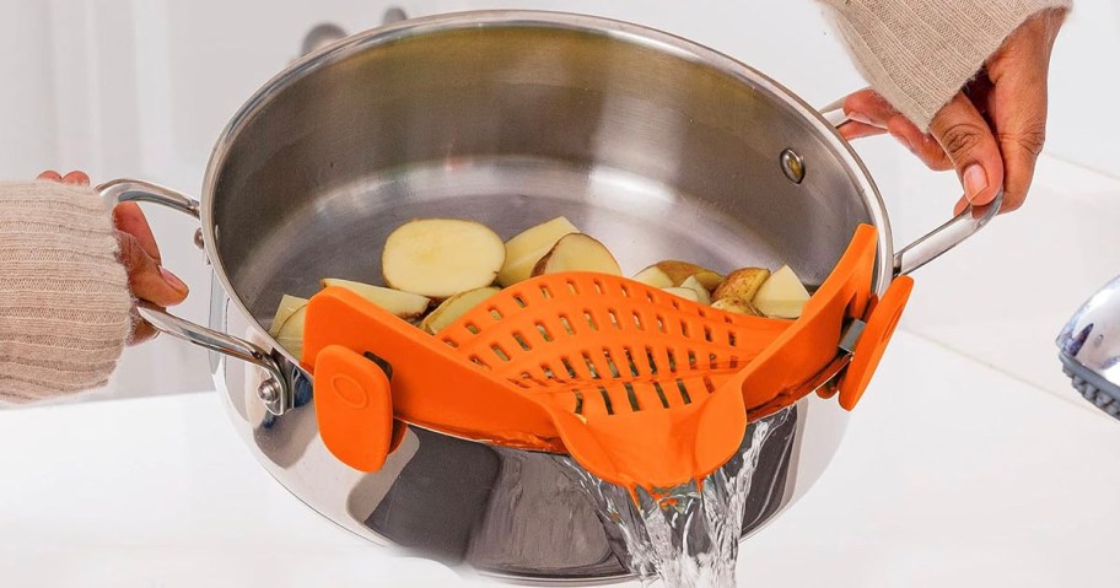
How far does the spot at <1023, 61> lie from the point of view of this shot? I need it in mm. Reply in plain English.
From where the picture was taken, the spot at <1023, 61> is about 756 mm away.
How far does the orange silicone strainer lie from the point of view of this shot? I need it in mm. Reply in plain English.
From where the picture was taken, the orange silicone strainer is about 663 mm away.
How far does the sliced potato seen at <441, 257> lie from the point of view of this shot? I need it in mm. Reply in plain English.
From where the picture was taken, the sliced potato seen at <441, 257> is about 818 mm away.
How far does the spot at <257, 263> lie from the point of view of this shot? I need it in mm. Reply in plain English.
From where the picture was taken, the spot at <257, 263> is about 830 mm away.
